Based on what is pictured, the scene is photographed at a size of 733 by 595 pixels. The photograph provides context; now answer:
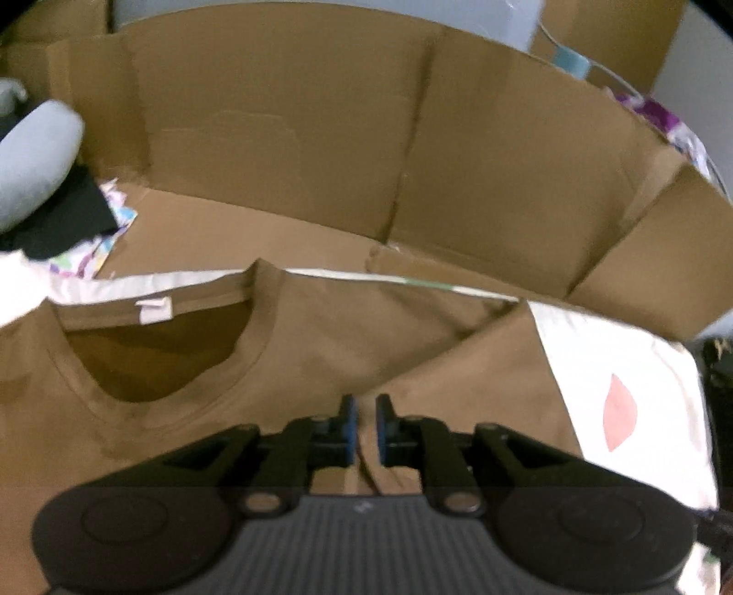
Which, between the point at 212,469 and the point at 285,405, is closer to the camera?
the point at 212,469

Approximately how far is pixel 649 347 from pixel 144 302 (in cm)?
50.7

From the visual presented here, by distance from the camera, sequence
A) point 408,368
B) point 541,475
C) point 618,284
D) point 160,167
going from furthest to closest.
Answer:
point 160,167 > point 618,284 > point 408,368 > point 541,475

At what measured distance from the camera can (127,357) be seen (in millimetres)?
198

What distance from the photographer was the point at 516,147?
234 mm

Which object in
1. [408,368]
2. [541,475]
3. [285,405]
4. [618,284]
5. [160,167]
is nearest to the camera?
[541,475]

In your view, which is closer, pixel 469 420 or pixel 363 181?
pixel 469 420

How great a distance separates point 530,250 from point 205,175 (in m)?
0.365

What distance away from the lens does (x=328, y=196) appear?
325mm

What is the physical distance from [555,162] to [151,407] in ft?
1.177

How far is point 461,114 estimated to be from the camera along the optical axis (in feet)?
0.744

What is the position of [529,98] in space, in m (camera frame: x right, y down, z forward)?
(0.130, -0.171, 0.197)

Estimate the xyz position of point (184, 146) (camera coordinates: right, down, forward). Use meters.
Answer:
(-0.201, -0.193, 0.304)

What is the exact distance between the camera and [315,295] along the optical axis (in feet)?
0.829

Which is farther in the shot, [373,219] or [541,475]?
[373,219]

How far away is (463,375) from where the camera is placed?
23.8 centimetres

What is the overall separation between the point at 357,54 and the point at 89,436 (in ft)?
1.131

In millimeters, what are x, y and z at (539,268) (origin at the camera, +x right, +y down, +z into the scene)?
(186, -51, 317)

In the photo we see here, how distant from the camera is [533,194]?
26.1 cm

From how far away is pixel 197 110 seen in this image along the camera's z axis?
267mm

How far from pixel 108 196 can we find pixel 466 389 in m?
0.444

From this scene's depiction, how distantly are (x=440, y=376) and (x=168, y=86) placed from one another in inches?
15.01

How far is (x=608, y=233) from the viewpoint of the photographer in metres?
0.256
